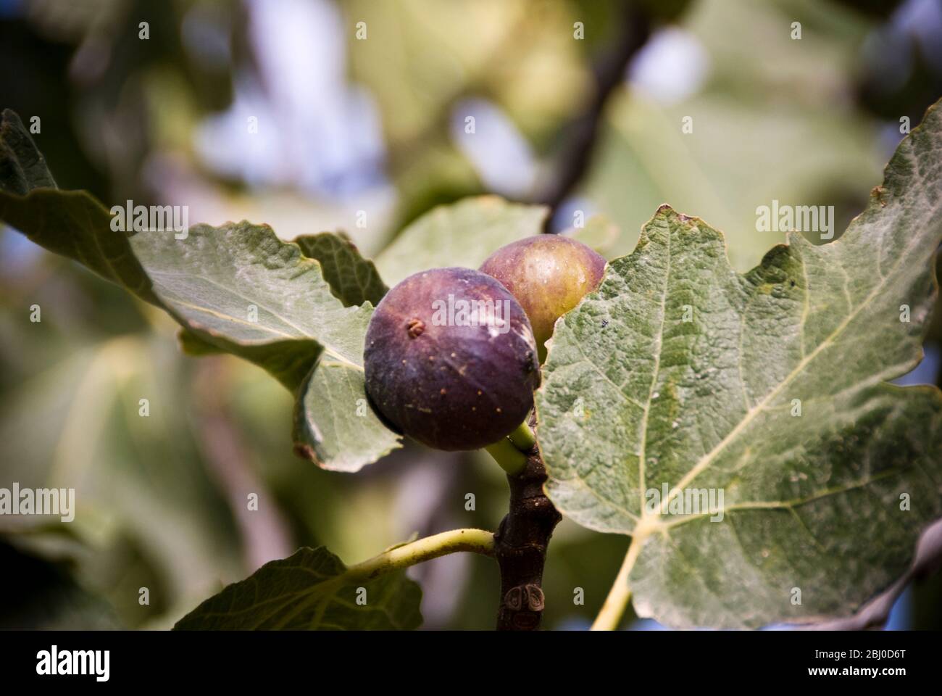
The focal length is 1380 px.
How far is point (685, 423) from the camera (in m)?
0.361
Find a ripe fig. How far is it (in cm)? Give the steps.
Location: (451, 358)
Opposite edges: (413, 275), (490, 444)
Size in pixels = √((490 − 413)² + (444 − 275)²) = 186 px
True size ≈ 4.7 cm
Distance = focal length × true size / size in pixels = 1380 × 4.7 / 186 = 34.9 cm
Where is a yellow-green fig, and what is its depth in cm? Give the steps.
Location: (546, 278)
Opposite edges: (480, 269), (601, 280)
Size in pixels = √((601 − 480)² + (280 − 269)²) = 121 px
True size ≈ 3.4 cm
Distance = focal length × true size / size in pixels = 1380 × 3.4 / 121 = 38.8 cm
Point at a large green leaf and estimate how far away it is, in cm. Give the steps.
Location: (310, 599)
Opposite edges: (178, 621), (421, 593)
Size in pixels = √((421 − 178)² + (621 − 593)²) = 245 px
True size ≈ 6.9 cm
Distance = focal length × true size / size in pixels = 1380 × 6.9 / 245 = 38.9 cm
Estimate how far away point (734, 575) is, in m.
0.341
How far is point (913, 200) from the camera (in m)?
0.357
